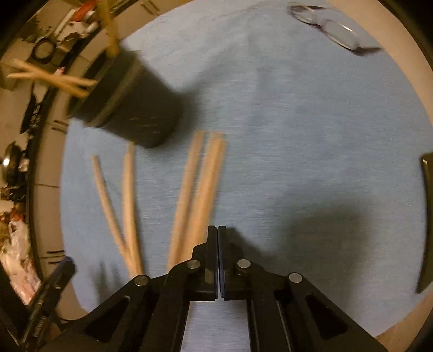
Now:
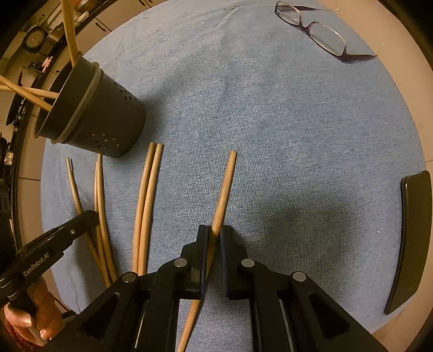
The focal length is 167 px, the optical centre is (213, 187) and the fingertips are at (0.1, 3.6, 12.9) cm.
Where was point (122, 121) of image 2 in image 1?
[163, 109]
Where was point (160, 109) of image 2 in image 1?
[197, 98]
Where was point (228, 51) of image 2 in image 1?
[257, 47]
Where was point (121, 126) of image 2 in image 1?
[161, 113]
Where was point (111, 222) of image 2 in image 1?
[146, 213]
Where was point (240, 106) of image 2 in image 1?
[274, 94]
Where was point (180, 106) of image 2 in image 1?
[218, 96]
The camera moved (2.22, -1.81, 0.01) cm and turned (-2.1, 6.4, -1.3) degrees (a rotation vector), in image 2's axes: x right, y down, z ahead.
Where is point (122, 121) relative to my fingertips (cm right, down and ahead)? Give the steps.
Match in image 1: (163, 109)
Lens distortion: significant, but it mostly cancels in the depth
With the camera's turn undone = (163, 109) rotated by (2.1, -6.4, 1.3) degrees = (143, 97)
Parallax in y = 97 - 121 = -24 px
Pixels from centre = 97 - 187 = -90 px
Depth = (focal length × move down - pixels from centre × move ahead) / parallax = (167 × (-1.81) - (-90) × 0.01) / (-24) = (-302.27 - (-0.9)) / (-24) = -301.37 / (-24) = 12.6 cm
Right of the camera ≈ -8.2 cm
Down from the camera ≈ -5.8 cm
Offset = (right, down, depth) - fingertips = (-8.2, -5.8, 12.6) - (0.1, 3.6, 12.9) = (-8.3, -9.4, -0.3) cm
Would the fingertips close on that exact spot? no
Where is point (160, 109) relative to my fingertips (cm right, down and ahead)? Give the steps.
Match in image 1: (197, 98)
Lens distortion: significant, but it mostly cancels in the depth
With the camera's turn undone = (197, 98) rotated by (2.1, -6.4, 1.3) degrees = (180, 88)
Parallax in y = 88 - 109 = -21 px
Pixels from centre = 88 - 187 = -99 px
Depth = (focal length × move down - pixels from centre × move ahead) / parallax = (167 × (-1.81) - (-99) × 0.01) / (-21) = (-302.27 - (-0.99)) / (-21) = -301.28 / (-21) = 14.3 cm
Right of the camera ≈ -5.2 cm
Down from the camera ≈ -7.5 cm
Offset = (right, down, depth) - fingertips = (-5.2, -7.5, 14.3) - (0.1, 3.6, 12.9) = (-5.3, -11.1, 1.4) cm
Would the fingertips close on that exact spot? no
